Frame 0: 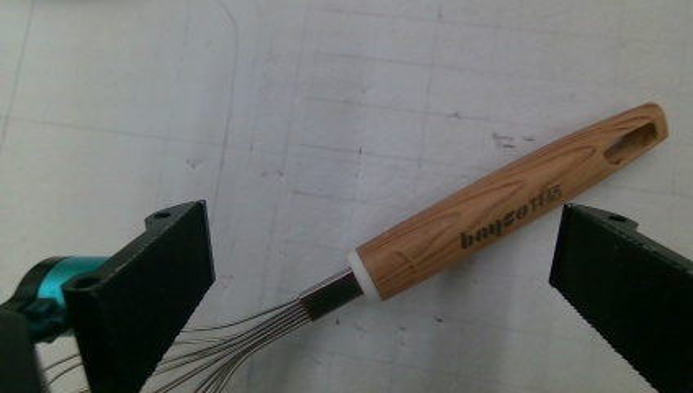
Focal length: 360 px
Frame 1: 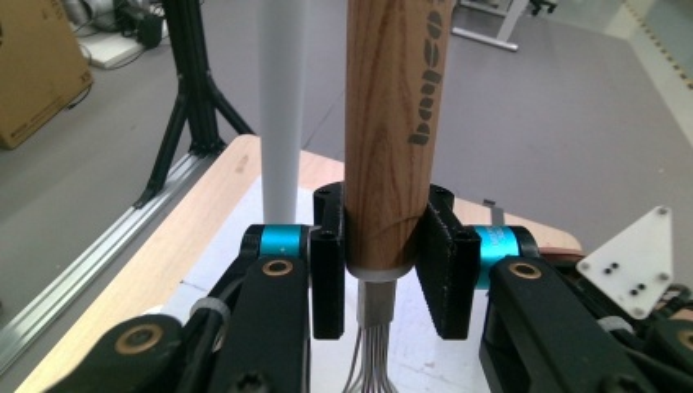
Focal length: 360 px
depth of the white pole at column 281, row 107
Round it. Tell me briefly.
I'd estimate 16 centimeters.
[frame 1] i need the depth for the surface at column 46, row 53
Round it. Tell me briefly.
It's 146 centimeters away.
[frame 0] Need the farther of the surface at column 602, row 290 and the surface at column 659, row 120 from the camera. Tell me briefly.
The more distant is the surface at column 659, row 120.
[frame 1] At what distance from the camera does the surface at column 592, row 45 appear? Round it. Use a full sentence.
The camera is 302 centimeters from the surface at column 592, row 45.
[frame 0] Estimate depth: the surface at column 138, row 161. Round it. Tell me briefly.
I'd say 14 centimeters.
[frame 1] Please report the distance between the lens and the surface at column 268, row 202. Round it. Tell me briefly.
Around 21 centimeters.
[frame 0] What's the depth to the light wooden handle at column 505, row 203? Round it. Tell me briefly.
About 11 centimeters from the camera.
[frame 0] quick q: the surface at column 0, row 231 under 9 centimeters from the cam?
no
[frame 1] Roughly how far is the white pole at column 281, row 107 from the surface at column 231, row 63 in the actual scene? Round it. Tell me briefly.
My estimate is 206 centimeters.
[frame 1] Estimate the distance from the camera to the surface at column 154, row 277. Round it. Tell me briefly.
42 centimeters from the camera.
